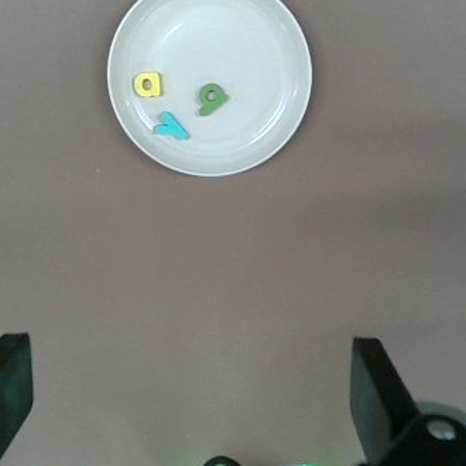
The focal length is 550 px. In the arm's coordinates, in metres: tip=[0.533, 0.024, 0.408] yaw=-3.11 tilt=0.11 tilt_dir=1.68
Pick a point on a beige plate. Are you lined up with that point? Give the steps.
Beige plate: pixel (229, 23)
Spot straight below the gripper: (214, 123)
Offset right in the image ≈ 0.016 m
Offset up in the image ≈ 0.100 m
Image right, in the arm's axes = (cos(yaw), sin(yaw)) = (cos(-3.11), sin(-3.11)) = (-1.000, -0.032)
Image up, in the arm's axes = (-sin(yaw), cos(yaw)) = (0.032, -1.000)
Move = offset right × image right + offset up × image up = 0.016 × (-1.000, -0.032) + 0.100 × (0.032, -1.000) = (-0.013, -0.101) m
Goal = tip + move = (0.533, 0.024) + (-0.013, -0.101) = (0.520, -0.077) m
Distance to move = √((-0.013)² + (-0.101)²) = 0.102 m
Lined up (within 0.02 m)? 0.102 ≥ 0.02, so no
